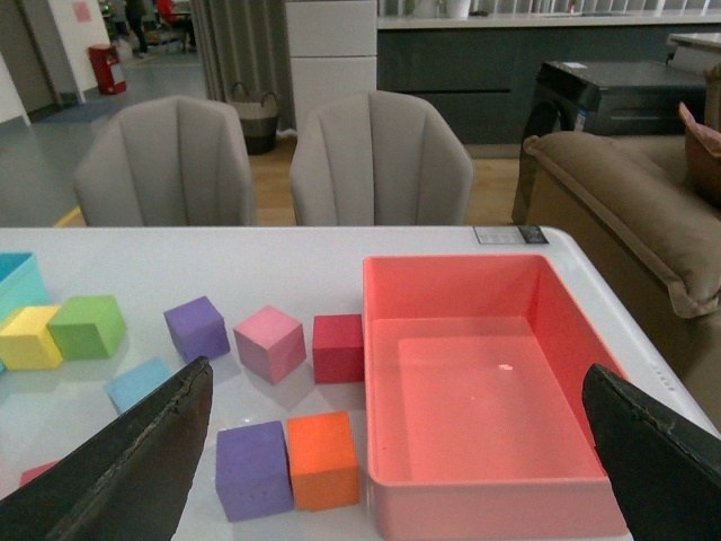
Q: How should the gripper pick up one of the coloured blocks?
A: Close the jaws on two opposite flat sides of the block, then lift it straight up without bumping its neighbours.
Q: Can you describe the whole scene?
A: A white table holds an empty, open container and a scattering of colourful blocks, with dark gripper fingers in the foreground. Two grey padded chairs stand on the far side of the table, and a brown sofa is on the right. Behind them are cabinets with a counter, a woven basket and an open floor area.
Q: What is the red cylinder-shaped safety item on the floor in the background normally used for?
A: It looks like a fire extinguisher, which is used to put out small fires.
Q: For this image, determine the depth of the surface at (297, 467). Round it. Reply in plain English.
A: I'd estimate 39 cm.
